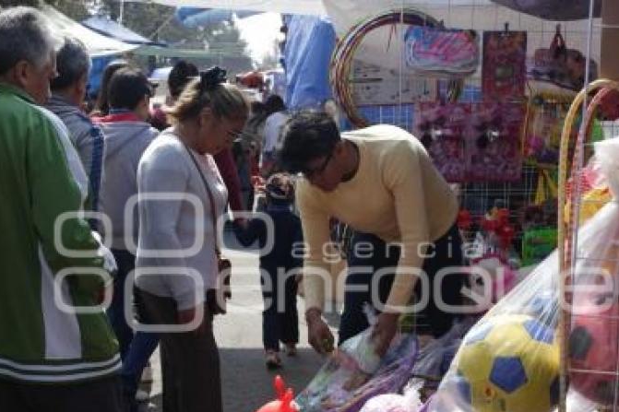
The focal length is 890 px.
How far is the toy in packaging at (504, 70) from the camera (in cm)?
490.6
